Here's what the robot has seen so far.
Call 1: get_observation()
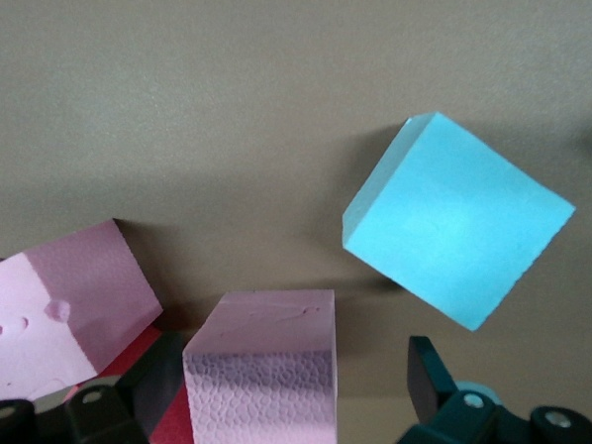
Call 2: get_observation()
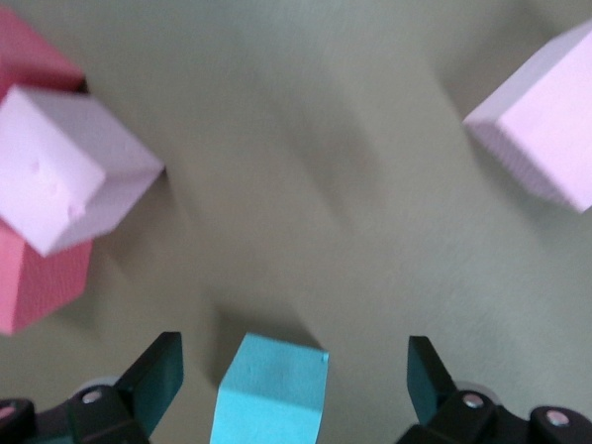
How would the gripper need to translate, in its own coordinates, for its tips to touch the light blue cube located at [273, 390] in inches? 0.7 in left, 1.8 in down and 2.0 in forward from the fingertips.
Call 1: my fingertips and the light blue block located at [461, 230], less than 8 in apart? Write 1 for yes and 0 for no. 1
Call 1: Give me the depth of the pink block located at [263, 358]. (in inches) 5.9 in or so.
